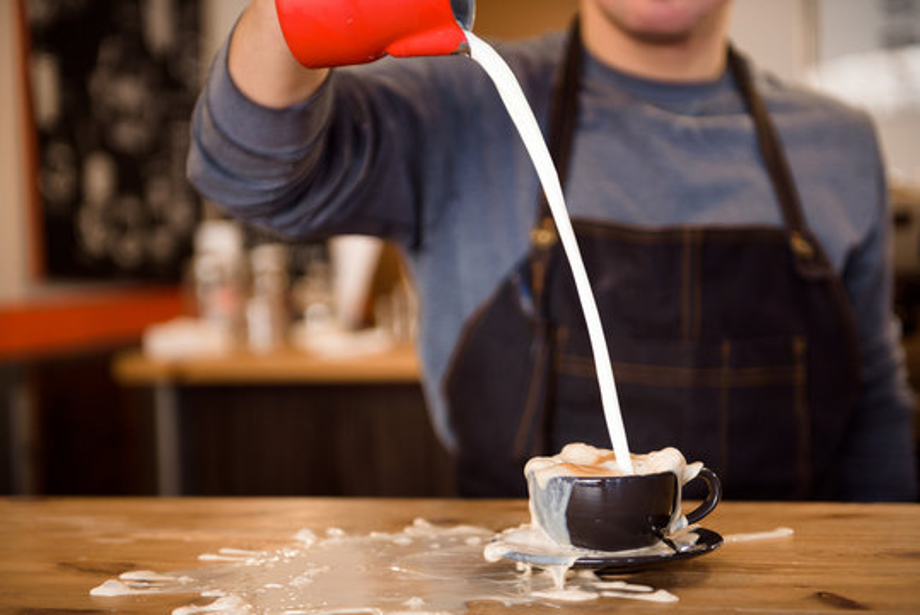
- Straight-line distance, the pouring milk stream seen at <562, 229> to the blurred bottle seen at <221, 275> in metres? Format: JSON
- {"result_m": 1.66}
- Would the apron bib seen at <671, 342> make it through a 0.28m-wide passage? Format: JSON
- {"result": false}
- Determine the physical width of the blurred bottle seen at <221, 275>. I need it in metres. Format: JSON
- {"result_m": 0.09}
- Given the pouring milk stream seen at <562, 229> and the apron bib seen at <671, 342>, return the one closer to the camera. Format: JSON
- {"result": "pouring milk stream"}
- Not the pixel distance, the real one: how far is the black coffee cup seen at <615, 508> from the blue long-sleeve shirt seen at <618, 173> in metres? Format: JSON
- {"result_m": 0.51}
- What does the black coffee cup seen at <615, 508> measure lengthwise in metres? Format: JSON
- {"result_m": 0.12}
